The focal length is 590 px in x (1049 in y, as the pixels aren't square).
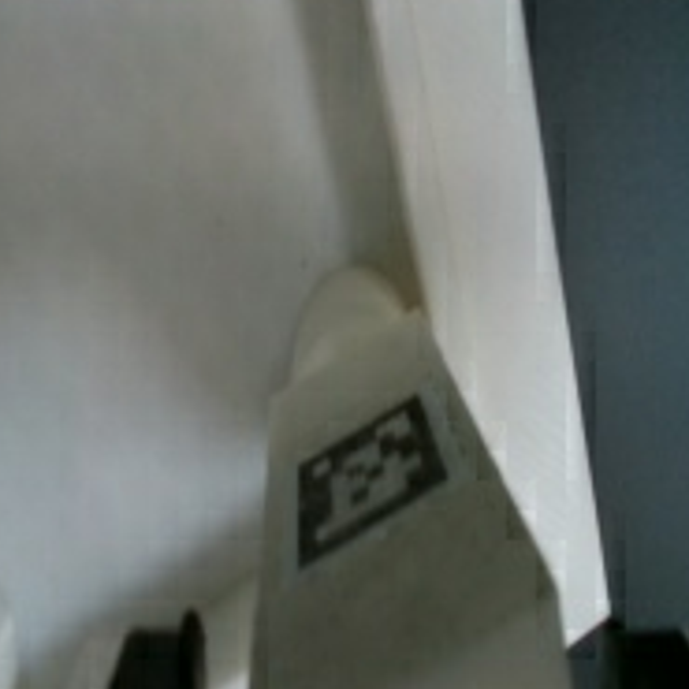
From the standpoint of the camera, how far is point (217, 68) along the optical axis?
5.32 inches

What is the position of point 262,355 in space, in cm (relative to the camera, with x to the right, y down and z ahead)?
(-2.0, 0.2, 14.6)

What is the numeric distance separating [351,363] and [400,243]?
0.035 metres

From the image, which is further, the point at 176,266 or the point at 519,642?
the point at 176,266

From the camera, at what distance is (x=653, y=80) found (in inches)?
5.65

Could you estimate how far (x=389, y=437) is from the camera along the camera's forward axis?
94 millimetres

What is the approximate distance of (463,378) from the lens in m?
0.122

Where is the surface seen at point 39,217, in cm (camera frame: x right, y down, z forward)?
(-7.0, -1.6, 13.9)

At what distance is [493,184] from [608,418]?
0.214ft

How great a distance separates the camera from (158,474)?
0.150 meters

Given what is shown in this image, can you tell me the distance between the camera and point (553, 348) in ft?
0.400

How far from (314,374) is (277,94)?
4.1cm

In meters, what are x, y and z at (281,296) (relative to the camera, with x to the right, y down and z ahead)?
(-0.015, -0.007, 0.144)

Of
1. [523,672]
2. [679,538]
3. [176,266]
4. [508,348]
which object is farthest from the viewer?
[679,538]

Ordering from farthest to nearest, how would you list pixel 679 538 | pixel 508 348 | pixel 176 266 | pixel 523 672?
pixel 679 538
pixel 176 266
pixel 508 348
pixel 523 672

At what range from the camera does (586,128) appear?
5.69 inches

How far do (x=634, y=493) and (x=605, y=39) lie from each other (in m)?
0.070

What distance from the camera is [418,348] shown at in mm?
107

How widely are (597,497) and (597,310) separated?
0.098 ft

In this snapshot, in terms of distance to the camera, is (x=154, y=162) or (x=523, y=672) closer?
(x=523, y=672)

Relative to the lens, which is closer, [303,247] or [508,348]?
[508,348]

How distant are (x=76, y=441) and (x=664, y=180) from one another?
0.152 metres

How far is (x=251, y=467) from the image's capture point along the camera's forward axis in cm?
15.0
